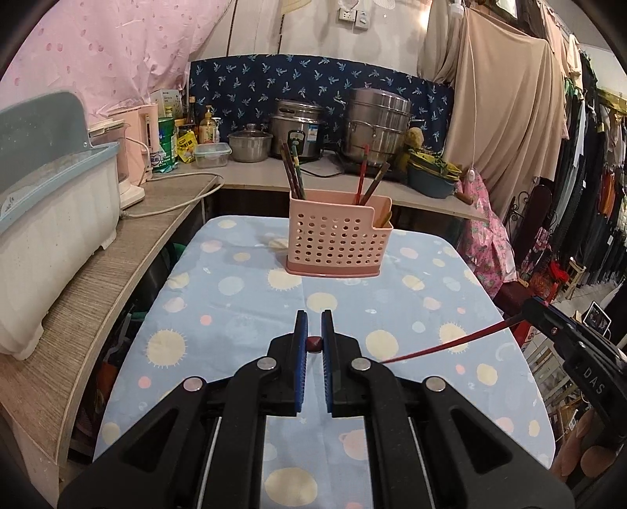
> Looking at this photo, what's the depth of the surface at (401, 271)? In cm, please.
49.3
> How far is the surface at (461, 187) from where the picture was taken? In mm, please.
1096
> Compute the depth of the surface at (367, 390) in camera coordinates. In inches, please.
2.5
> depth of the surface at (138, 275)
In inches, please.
12.0
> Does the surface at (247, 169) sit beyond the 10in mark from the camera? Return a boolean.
true
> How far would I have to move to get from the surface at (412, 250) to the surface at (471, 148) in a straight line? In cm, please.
97.8
